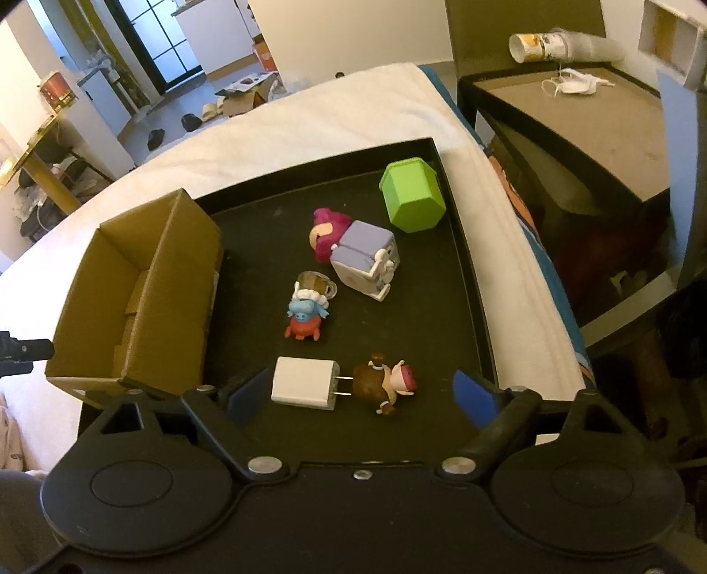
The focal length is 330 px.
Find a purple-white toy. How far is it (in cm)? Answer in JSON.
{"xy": [364, 258], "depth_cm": 24.9}
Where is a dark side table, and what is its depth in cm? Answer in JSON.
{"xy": [574, 114], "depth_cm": 36.4}
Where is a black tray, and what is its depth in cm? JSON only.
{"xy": [423, 291], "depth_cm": 26.8}
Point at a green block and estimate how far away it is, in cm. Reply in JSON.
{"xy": [411, 194], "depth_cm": 26.8}
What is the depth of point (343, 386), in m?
0.24
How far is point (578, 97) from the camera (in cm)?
38.4
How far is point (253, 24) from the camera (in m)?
1.74
